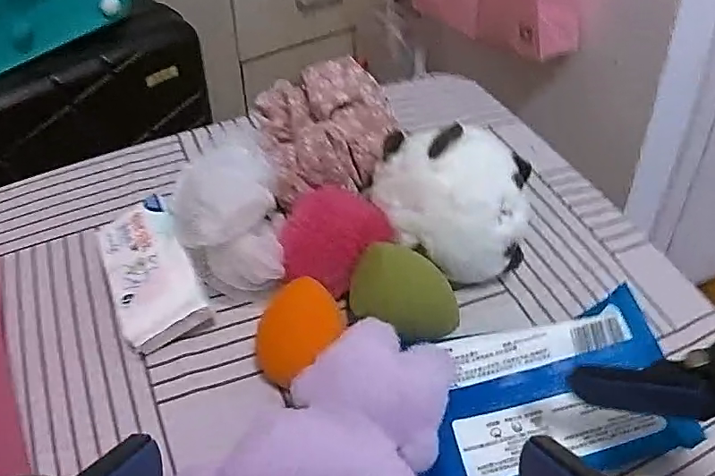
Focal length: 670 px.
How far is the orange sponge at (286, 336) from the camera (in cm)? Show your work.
Actual span ≈ 4.2 cm
Endpoints: (259, 364), (329, 293)
Span in pixels = √((329 − 259)² + (364 − 293)²) = 100 px
Depth = focal length × actual span ÷ span in pixels = 670 × 4.2 ÷ 100 = 28.1 cm
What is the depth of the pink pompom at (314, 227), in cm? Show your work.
Actual span ≈ 4.3 cm
Endpoints: (291, 208), (357, 264)
Span in pixels = √((357 − 291)² + (264 − 208)²) = 87 px
Depth = focal length × actual span ÷ span in pixels = 670 × 4.3 ÷ 87 = 33.1 cm
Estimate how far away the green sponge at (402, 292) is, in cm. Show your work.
Actual span ≈ 5.3 cm
Endpoints: (355, 269), (459, 321)
Span in pixels = √((459 − 355)² + (321 − 269)²) = 116 px
Depth = focal length × actual span ÷ span in pixels = 670 × 5.3 ÷ 116 = 30.6 cm
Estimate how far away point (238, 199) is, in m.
0.30
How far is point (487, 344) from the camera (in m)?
0.28
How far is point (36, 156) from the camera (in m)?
0.81
